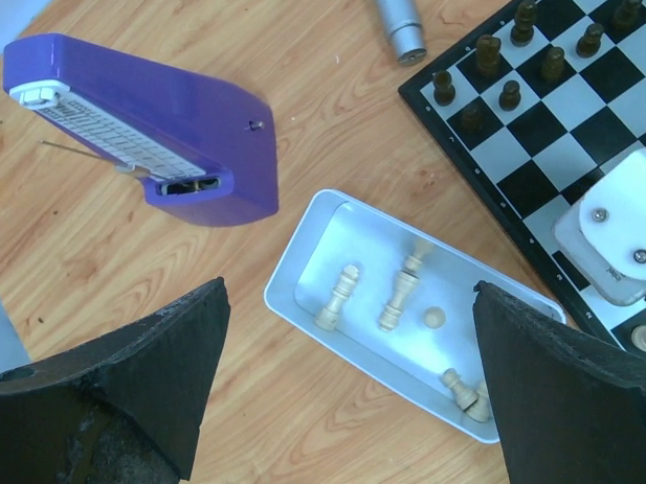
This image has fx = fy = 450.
8.1 cm forward along the gripper axis — would that still leave it short of the tray at column 353, row 234?
1. Yes 2. No
1

